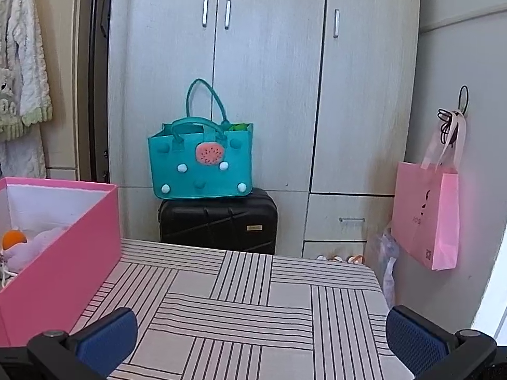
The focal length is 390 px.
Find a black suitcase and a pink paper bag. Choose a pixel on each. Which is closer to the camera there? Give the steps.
Black suitcase: at (218, 222), depth ≈ 111.5 cm
Pink paper bag: at (426, 217), depth ≈ 100.5 cm
Compare the depths: 100.5 < 111.5
Closer to the camera: pink paper bag
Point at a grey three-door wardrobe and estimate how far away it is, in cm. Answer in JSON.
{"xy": [266, 35], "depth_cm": 113.2}
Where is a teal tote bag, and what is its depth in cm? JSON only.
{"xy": [200, 165], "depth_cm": 109.4}
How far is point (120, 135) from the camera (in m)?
1.210
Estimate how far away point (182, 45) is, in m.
1.122
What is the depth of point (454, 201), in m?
0.901
